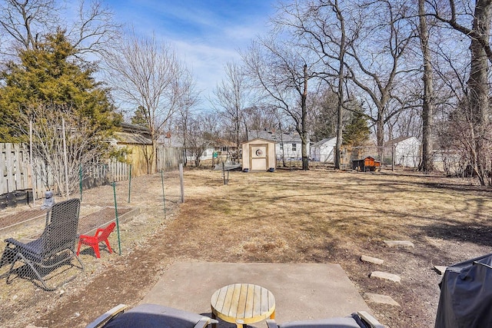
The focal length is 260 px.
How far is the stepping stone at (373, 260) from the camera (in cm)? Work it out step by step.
Edge pixels: (360, 257), (383, 262)
Physical size ≈ 35.9 cm
Apparent size = sqrt((383 - 360)^2 + (262 - 257)^2) = 24 px
Depth = focal length * physical size / apparent size = 260 * 35.9 / 24 = 388.9 cm
